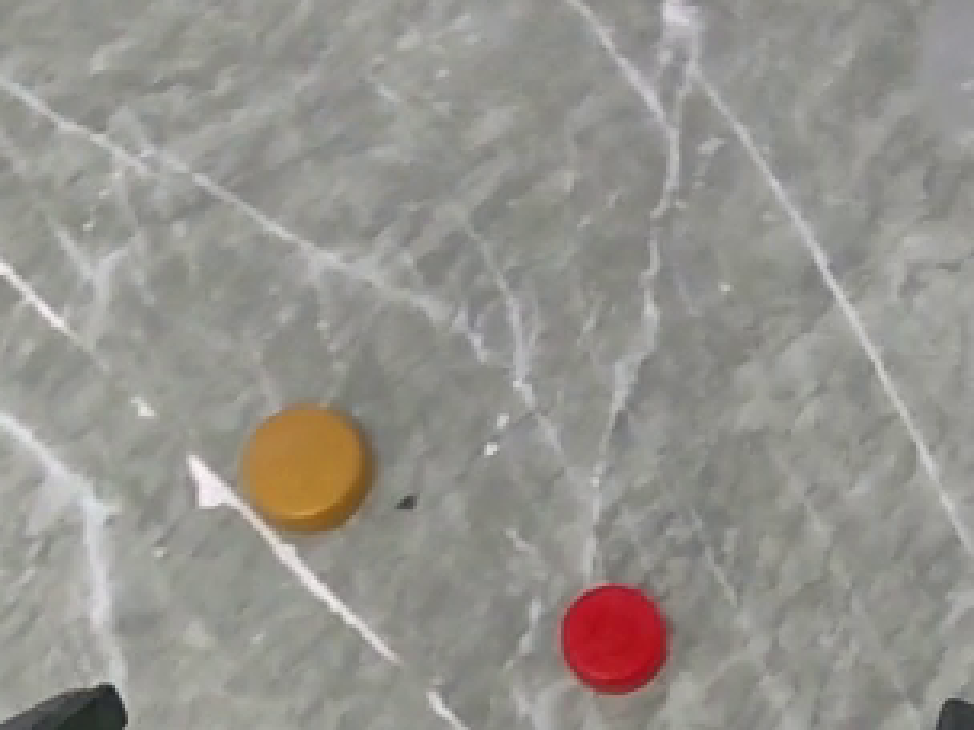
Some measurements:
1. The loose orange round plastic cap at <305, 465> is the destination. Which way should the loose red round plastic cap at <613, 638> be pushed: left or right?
left
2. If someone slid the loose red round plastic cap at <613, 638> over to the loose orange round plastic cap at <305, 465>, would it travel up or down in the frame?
up
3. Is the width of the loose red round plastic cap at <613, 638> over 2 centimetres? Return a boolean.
True
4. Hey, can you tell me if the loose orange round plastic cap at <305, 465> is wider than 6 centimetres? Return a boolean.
False
